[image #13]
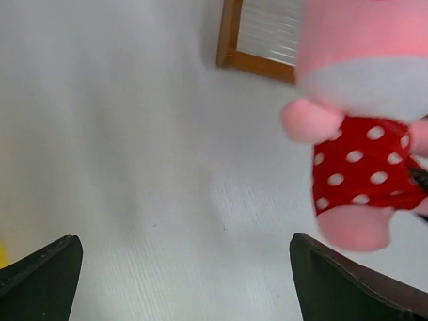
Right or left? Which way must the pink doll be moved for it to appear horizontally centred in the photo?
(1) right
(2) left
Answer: (2) left
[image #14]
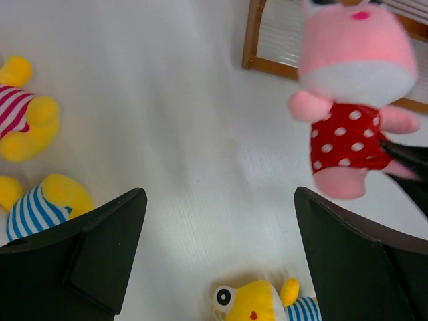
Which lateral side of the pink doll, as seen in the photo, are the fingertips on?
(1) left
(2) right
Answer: (1) left
